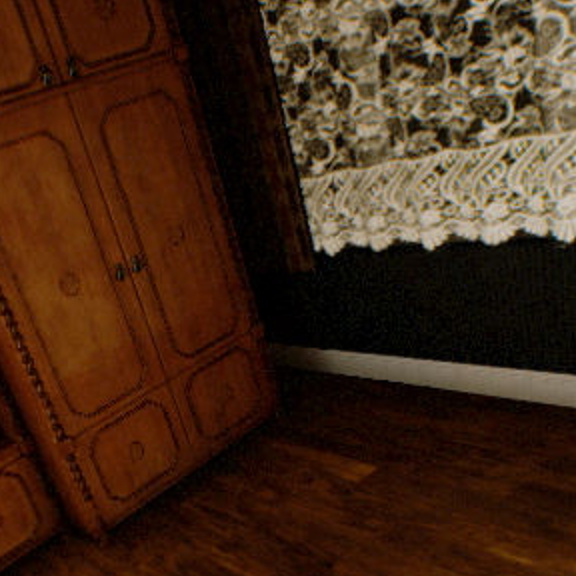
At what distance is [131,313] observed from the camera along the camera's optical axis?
3.04m

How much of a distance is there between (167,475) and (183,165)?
1563 millimetres

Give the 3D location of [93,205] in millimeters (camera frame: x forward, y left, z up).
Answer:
(2899, 895, 371)

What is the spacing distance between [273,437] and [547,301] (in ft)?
4.84

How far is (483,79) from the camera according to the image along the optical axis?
2076 centimetres

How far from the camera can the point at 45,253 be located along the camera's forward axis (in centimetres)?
272

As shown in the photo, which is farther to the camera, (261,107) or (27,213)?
(261,107)

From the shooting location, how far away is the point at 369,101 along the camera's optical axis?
355 cm

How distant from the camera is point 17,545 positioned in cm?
284

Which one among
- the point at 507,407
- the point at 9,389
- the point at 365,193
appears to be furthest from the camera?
the point at 365,193

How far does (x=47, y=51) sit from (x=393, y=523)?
2.44 meters

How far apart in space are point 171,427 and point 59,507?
0.72m

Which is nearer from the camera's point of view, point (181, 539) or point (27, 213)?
point (27, 213)

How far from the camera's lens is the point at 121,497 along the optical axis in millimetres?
2993

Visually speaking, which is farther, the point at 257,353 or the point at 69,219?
the point at 257,353

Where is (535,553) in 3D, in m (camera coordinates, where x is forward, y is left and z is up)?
(2.39, -0.86, -0.96)

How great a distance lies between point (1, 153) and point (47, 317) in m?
0.70

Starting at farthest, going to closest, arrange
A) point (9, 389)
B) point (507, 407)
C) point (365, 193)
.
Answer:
point (365, 193) > point (507, 407) > point (9, 389)

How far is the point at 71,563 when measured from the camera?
2.83 m

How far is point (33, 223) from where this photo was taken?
8.81 ft

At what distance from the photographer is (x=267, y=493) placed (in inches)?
121

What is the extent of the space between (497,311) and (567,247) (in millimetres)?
440

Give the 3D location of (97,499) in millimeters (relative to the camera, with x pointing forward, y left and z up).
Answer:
(2893, 927, -1022)
